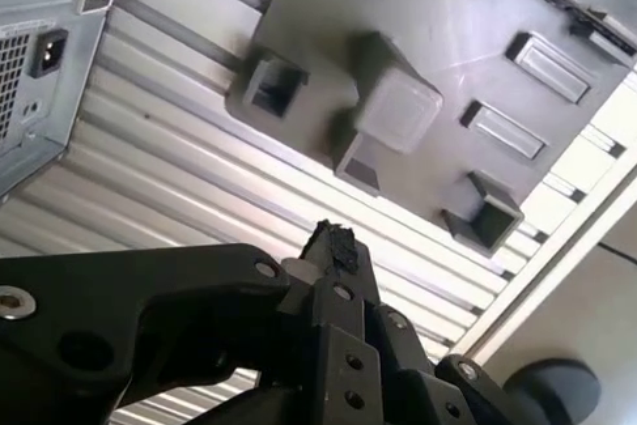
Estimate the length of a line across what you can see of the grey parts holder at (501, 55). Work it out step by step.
Real size: about 24.7 cm
Opposite edges: (228, 94), (610, 94)
Size in pixels = 610 - 228 = 382 px
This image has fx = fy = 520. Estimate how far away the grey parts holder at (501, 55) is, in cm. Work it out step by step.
Depth = focal length * real size / size in pixels = 520 * 24.7 / 382 = 33.6 cm
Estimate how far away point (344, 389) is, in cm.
8.3
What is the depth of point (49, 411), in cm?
6.5
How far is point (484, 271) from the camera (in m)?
0.41
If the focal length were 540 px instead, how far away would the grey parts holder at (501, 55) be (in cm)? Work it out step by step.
Depth = focal length * real size / size in pixels = 540 * 24.7 / 382 = 34.9 cm
